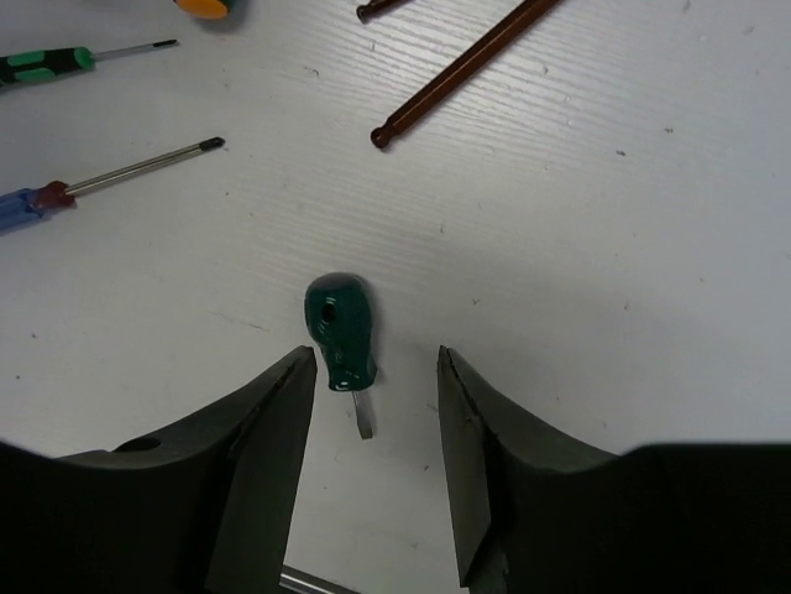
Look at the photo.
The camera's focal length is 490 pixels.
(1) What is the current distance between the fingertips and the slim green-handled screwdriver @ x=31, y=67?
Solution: Right now, the slim green-handled screwdriver @ x=31, y=67 is 25cm from the gripper tips.
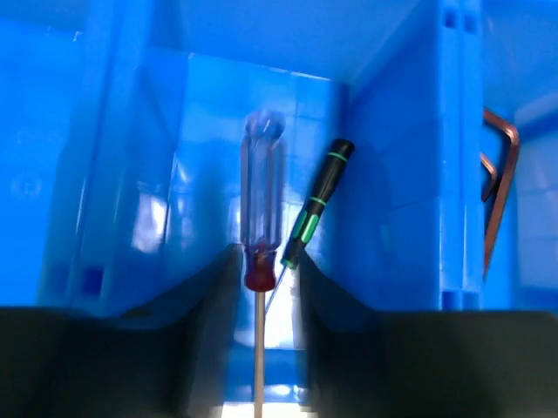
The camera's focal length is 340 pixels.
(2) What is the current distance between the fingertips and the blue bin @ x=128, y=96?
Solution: Right now, the blue bin @ x=128, y=96 is 8cm from the gripper tips.
